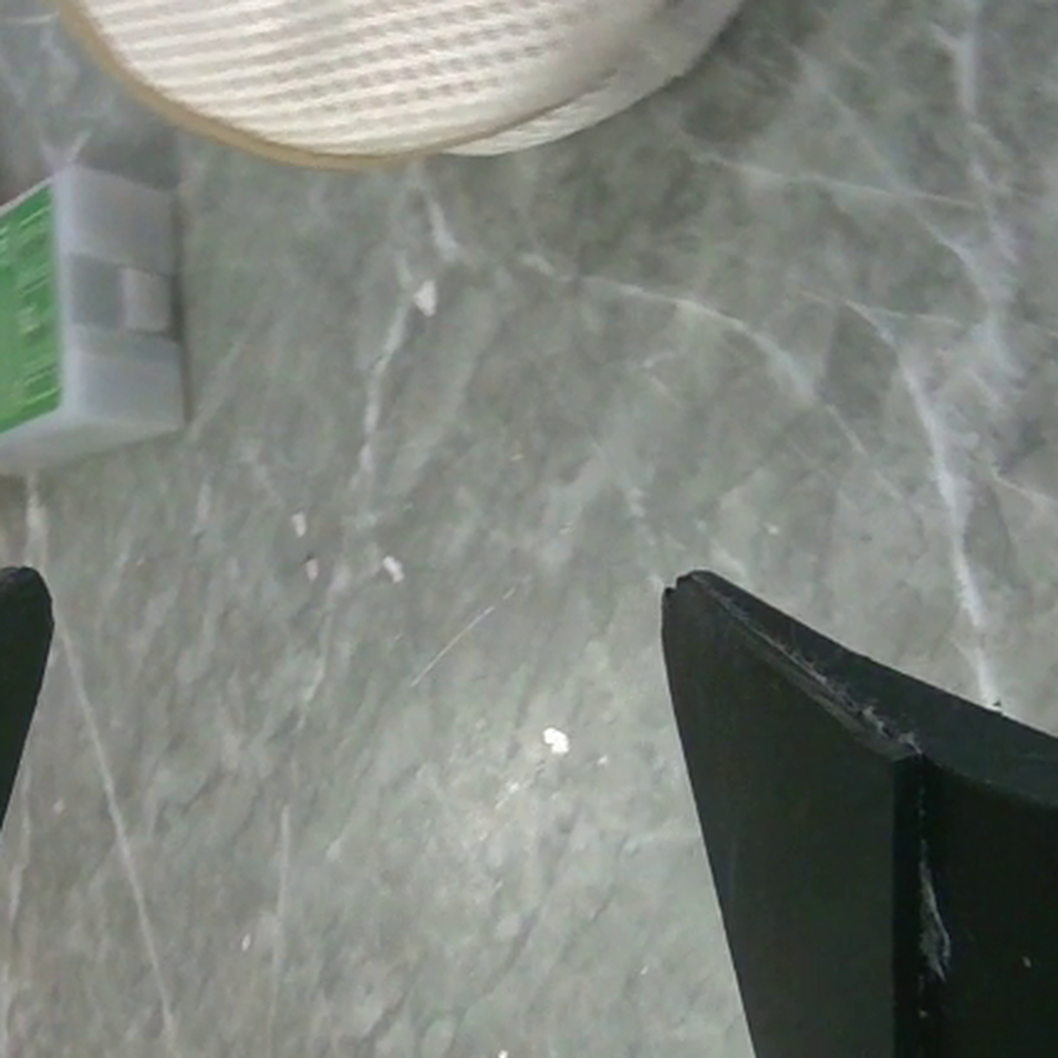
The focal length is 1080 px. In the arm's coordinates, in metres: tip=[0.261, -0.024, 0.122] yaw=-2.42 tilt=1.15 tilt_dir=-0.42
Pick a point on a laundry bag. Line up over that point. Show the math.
Laundry bag: pixel (358, 16)
Where the gripper would land: (734, 584)
Offset right in the image ≈ -0.032 m
Offset up in the image ≈ 0.108 m
Image right, in the arm's axes = (cos(yaw), sin(yaw)) = (cos(-2.42), sin(-2.42)) = (-0.751, -0.661)
Image up, in the arm's axes = (-sin(yaw), cos(yaw)) = (0.661, -0.751)
Move = offset right × image right + offset up × image up = -0.032 × (-0.751, -0.661) + 0.108 × (0.661, -0.751) = (0.095, -0.060) m
Goal = tip + move = (0.261, -0.024) + (0.095, -0.060) = (0.356, -0.084) m
Length of the move = √(0.095² + (-0.060)²) = 0.112 m
Lined up before moving (within 0.02 m)? 0.112 ≥ 0.02, so no
